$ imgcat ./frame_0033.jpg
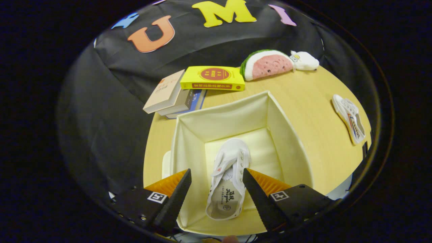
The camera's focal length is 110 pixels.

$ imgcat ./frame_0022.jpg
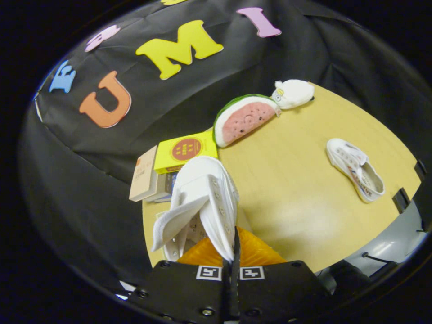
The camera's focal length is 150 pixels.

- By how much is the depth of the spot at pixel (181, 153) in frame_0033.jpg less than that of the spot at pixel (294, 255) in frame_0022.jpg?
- 0.053 m.
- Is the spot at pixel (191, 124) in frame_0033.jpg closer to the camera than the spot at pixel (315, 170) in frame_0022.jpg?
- Yes.
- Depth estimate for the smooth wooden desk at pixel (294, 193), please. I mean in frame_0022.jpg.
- 0.346 m.
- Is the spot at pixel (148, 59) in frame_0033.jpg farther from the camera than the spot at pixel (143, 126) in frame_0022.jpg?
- No.
